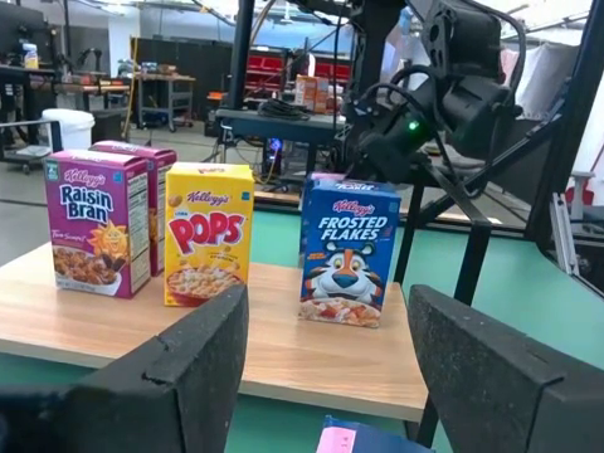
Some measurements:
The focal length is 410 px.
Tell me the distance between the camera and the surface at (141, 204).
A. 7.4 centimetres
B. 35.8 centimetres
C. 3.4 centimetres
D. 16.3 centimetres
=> B.
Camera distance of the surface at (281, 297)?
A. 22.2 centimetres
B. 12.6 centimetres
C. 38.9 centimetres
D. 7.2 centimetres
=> C.
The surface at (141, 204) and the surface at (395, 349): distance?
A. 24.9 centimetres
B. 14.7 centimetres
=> A.
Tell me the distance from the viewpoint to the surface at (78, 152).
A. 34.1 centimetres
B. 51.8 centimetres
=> A.
